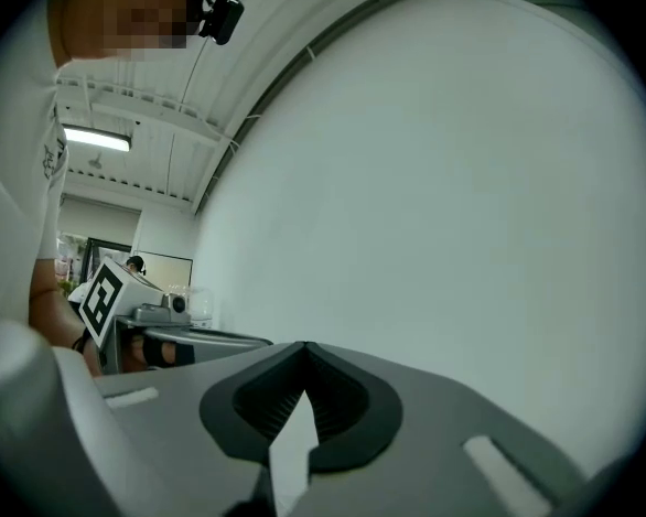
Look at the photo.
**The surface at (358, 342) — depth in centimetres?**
30.5 cm

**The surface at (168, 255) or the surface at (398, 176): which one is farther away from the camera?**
The surface at (168, 255)

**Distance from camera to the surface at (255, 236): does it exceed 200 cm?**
No

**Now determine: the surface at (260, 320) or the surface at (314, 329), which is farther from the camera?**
The surface at (260, 320)

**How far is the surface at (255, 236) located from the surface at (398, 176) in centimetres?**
62.1 cm

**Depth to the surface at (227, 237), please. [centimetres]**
104.7 cm

